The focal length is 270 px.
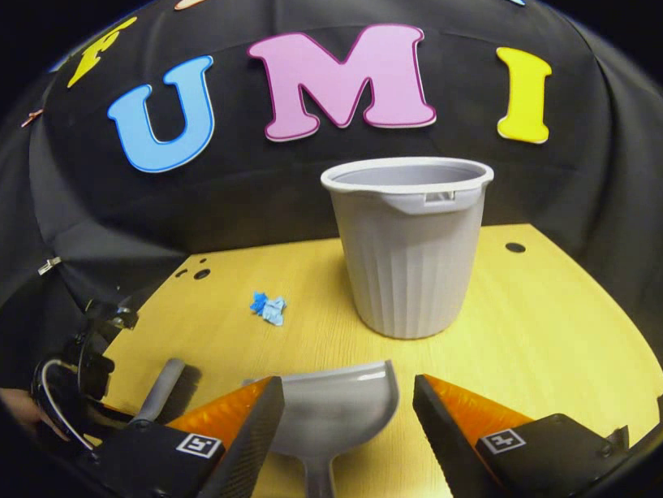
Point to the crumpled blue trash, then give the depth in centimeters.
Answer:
[269, 307], 43.7 centimeters

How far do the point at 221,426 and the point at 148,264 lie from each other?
0.819 metres

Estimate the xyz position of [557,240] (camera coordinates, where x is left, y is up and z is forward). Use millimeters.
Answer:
(-583, 40, 485)

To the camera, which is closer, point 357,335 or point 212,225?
point 357,335

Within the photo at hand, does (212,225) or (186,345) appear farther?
(212,225)

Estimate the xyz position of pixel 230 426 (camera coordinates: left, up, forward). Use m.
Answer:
(0.045, -0.085, 0.080)

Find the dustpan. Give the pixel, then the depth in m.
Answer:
[329,417], 0.241 m

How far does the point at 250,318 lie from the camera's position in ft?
1.481

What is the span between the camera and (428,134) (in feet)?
1.479

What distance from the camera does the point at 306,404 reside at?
0.263 m

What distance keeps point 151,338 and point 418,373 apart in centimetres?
52.6

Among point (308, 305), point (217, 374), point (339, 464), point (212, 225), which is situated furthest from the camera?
point (212, 225)

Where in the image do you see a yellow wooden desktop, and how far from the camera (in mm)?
[552,327], 270 mm

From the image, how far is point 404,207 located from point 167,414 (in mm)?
445

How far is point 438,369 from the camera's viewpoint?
27.9 centimetres

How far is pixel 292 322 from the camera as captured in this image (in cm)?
42.3

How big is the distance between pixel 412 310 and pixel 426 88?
462 millimetres

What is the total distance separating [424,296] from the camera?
28.5 cm

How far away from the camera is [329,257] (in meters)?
0.603

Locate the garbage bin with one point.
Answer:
[407,246]

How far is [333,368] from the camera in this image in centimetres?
31.8
